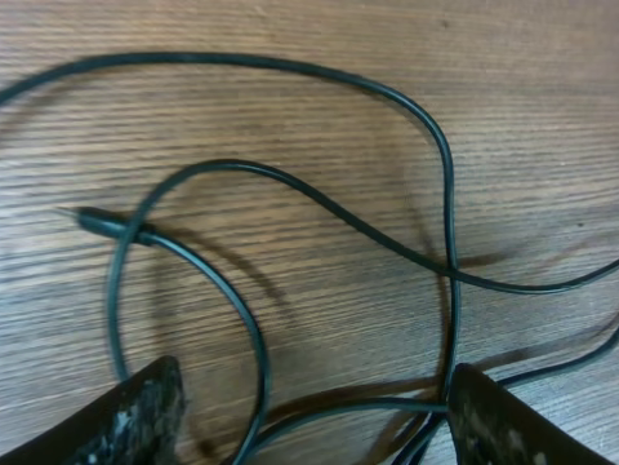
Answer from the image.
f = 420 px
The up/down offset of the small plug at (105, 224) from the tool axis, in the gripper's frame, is 0.02 meters up.
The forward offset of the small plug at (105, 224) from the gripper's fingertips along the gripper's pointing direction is 0.04 meters.
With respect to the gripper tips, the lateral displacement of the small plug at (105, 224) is 0.06 meters left.
